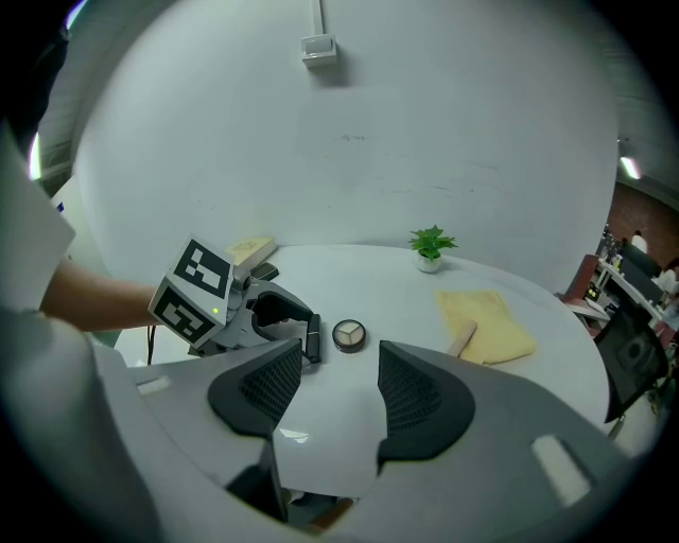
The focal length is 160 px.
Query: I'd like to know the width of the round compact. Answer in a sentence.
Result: A gripper closing on the round compact needs an opening of about 4.9 cm.
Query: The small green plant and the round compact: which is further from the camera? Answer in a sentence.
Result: Of the small green plant and the round compact, the camera is farther from the small green plant.
